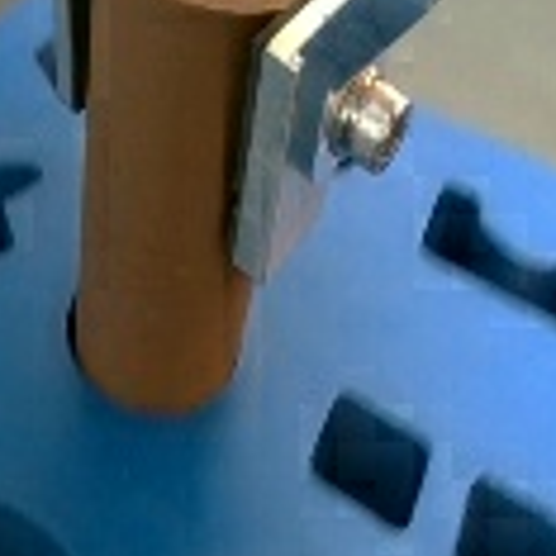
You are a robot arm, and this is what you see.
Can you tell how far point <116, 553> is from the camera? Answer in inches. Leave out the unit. 5.7
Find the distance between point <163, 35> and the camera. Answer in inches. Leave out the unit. 4.5
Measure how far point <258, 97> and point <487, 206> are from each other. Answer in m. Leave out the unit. 0.136
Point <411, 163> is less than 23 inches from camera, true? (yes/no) Yes.
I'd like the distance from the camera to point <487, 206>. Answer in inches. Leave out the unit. 9.3
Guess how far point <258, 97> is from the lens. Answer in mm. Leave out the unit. 116
